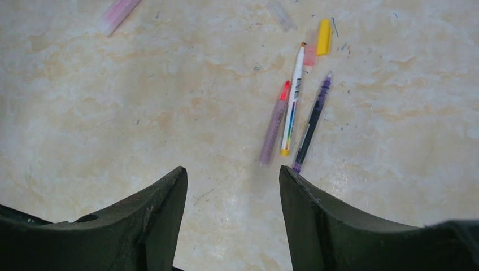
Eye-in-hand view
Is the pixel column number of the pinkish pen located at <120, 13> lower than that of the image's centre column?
yes
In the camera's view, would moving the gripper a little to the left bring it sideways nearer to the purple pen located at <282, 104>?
no
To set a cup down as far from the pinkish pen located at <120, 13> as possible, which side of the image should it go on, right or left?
right
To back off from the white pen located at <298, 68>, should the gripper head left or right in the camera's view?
left
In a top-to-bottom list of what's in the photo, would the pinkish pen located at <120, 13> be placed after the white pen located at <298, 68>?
no
